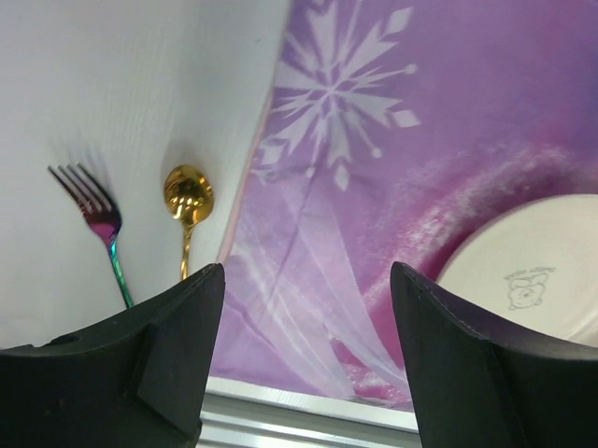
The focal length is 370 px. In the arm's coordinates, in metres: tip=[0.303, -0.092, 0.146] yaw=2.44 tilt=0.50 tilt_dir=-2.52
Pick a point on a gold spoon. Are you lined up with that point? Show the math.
Gold spoon: pixel (188, 189)
Spot straight below the gripper: (284, 186)
Error right in the image ≈ -0.066 m
Error up in the image ≈ 0.006 m
Image right, in the arm's axes = (cos(yaw), sin(yaw)) = (cos(2.44), sin(2.44)) = (-0.764, 0.645)
Image up, in the arm's axes = (-sin(yaw), cos(yaw)) = (-0.645, -0.764)
Move = error right · image right + error up · image up = -0.066 · (-0.764, 0.645) + 0.006 · (-0.645, -0.764) = (0.047, -0.047) m
Target = tip + move = (0.303, -0.092) + (0.047, -0.047) = (0.350, -0.139) m
Length of the move = √(0.047² + (-0.047)²) = 0.066 m
Lined up (within 0.02 m)? 0.066 ≥ 0.02, so no
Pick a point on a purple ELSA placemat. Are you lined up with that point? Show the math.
Purple ELSA placemat: pixel (424, 117)
Spot straight below the gripper: (284, 186)
Error right in the image ≈ 0.099 m
Error up in the image ≈ 0.047 m
Image right, in the arm's axes = (cos(yaw), sin(yaw)) = (cos(2.44), sin(2.44)) = (-0.764, 0.645)
Image up, in the arm's axes = (-sin(yaw), cos(yaw)) = (-0.645, -0.764)
Move = error right · image right + error up · image up = 0.099 · (-0.764, 0.645) + 0.047 · (-0.645, -0.764) = (-0.106, 0.028) m
Target = tip + move = (0.303, -0.092) + (-0.106, 0.028) = (0.197, -0.064) m
Length of the move = √((-0.106)² + 0.028²) = 0.110 m
Lined up (within 0.02 m)? 0.110 ≥ 0.02, so no
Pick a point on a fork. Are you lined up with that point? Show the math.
Fork: pixel (98, 207)
Spot straight below the gripper: (284, 186)
Error right in the image ≈ -0.135 m
Error up in the image ≈ -0.011 m
Image right, in the arm's axes = (cos(yaw), sin(yaw)) = (cos(2.44), sin(2.44)) = (-0.764, 0.645)
Image up, in the arm's axes = (-sin(yaw), cos(yaw)) = (-0.645, -0.764)
Move = error right · image right + error up · image up = -0.135 · (-0.764, 0.645) + (-0.011) · (-0.645, -0.764) = (0.110, -0.079) m
Target = tip + move = (0.303, -0.092) + (0.110, -0.079) = (0.413, -0.171) m
Length of the move = √(0.110² + (-0.079)²) = 0.135 m
Lined up (within 0.02 m)? 0.135 ≥ 0.02, so no
